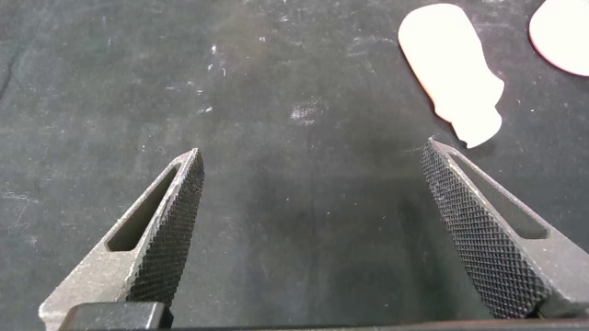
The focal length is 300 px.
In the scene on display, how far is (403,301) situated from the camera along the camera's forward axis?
0.607 feet

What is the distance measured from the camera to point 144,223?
0.279 feet

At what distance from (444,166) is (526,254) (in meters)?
0.04

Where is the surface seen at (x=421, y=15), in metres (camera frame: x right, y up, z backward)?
(0.113, 0.127, -0.251)

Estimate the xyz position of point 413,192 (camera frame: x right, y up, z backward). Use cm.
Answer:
(9.0, -2.0, -21.4)

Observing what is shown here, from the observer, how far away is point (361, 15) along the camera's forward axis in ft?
0.96

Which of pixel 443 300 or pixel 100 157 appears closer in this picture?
pixel 443 300

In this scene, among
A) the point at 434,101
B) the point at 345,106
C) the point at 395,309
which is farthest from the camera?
the point at 345,106

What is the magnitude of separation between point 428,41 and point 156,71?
23.3 centimetres

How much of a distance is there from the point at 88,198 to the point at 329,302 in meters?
0.18

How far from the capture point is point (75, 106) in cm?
25.2

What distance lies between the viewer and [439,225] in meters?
0.20

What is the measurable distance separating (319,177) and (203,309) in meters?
0.12

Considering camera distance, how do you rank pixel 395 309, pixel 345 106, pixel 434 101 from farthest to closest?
pixel 345 106
pixel 434 101
pixel 395 309

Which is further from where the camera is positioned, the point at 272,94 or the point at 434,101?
the point at 272,94

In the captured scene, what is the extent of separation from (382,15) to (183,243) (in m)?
0.29

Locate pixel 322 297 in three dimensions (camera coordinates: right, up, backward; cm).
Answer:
(2.1, -8.4, -18.7)

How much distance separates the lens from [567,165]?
220mm

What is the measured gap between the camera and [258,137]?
235mm

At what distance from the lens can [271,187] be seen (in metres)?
0.22

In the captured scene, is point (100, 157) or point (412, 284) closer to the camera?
point (412, 284)

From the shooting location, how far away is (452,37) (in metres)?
0.24

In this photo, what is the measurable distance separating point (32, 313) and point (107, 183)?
0.09m
